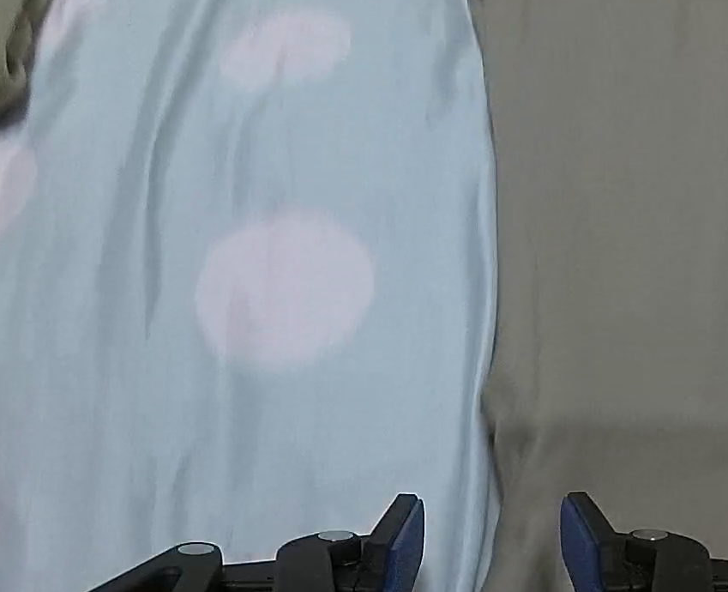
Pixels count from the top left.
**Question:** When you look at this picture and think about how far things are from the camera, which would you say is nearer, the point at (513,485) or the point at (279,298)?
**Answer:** point at (513,485)

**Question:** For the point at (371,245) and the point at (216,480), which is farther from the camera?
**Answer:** point at (371,245)

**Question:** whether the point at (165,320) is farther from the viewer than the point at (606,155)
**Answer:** no

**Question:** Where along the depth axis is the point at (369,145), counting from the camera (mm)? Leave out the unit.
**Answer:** 297

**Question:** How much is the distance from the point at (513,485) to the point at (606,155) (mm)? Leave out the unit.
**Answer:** 180

